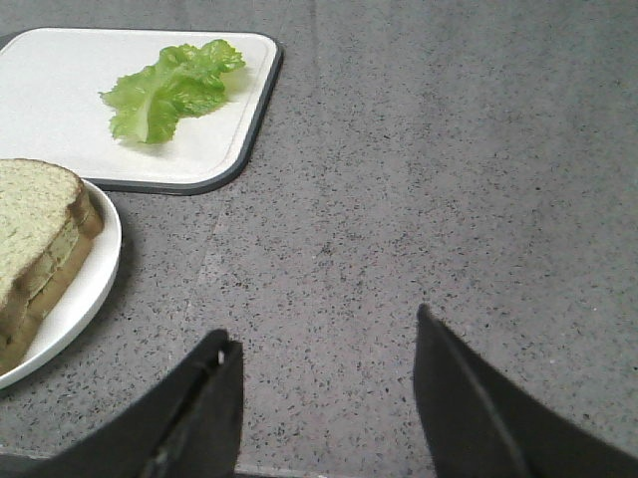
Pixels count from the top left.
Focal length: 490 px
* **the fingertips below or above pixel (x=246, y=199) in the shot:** below
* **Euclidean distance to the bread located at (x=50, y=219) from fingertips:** 10.5 inches
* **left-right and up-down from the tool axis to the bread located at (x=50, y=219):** 6.8 inches to the left, then 1.4 inches down
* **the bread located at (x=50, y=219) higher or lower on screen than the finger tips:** higher
